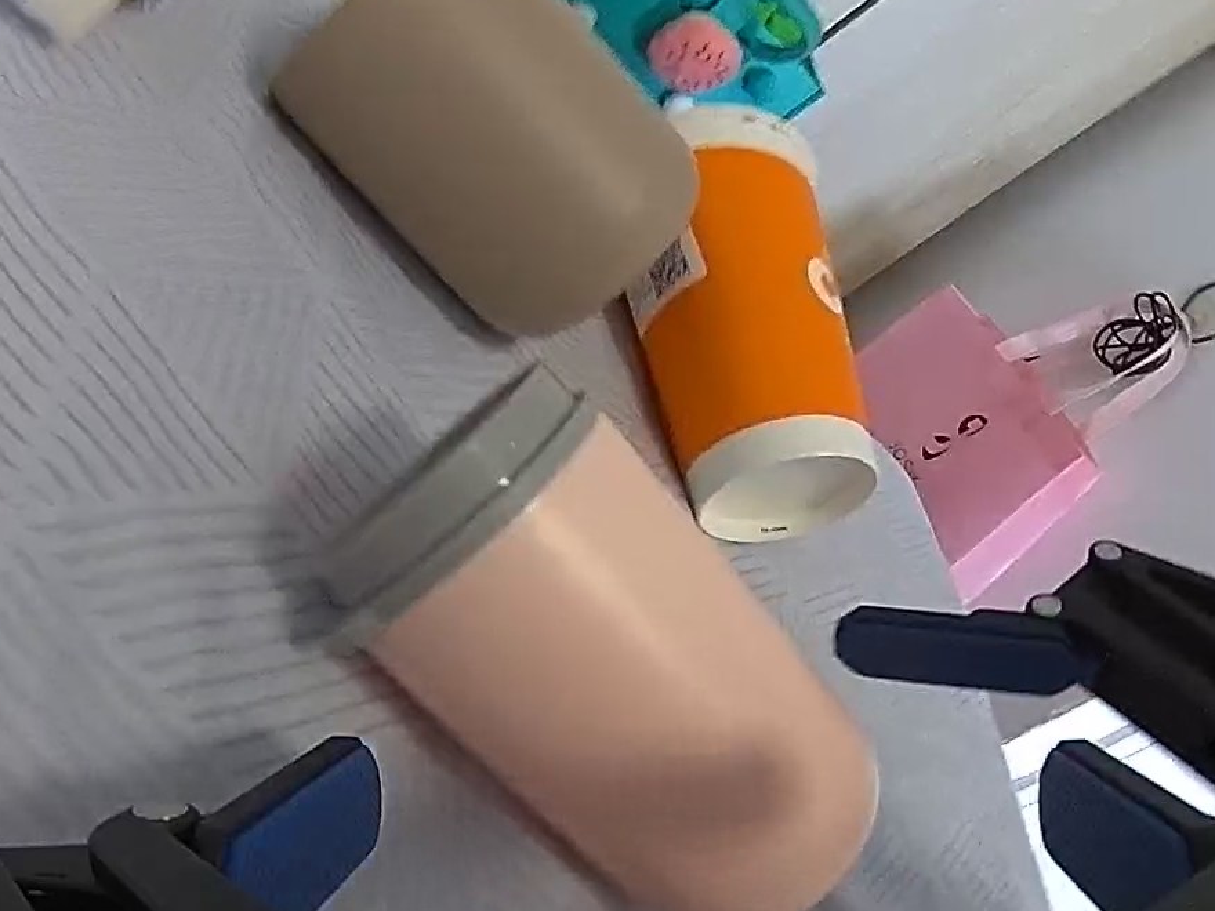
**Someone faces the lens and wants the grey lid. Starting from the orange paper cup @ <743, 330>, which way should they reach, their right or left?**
right

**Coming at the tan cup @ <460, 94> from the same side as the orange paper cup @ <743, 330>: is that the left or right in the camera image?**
right

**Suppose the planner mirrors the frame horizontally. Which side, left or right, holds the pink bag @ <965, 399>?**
left

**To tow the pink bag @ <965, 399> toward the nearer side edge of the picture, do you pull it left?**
no

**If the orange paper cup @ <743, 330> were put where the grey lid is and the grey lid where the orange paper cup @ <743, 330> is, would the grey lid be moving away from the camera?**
yes

